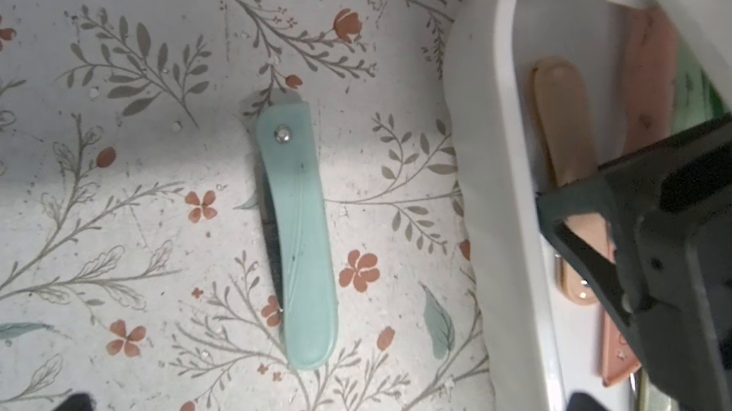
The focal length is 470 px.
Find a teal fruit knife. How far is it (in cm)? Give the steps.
Position in the image: (292, 186)
Opposite edges: (279, 104), (313, 368)
Size in the image = √((313 − 279)² + (368 − 104)²) = 266 px
Real size ≈ 9.5 cm
Depth = focal length × real size ÷ size in the image = 470 × 9.5 ÷ 266 = 16.8 cm
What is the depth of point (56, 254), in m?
0.173
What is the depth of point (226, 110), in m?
0.182
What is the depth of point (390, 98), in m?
0.193
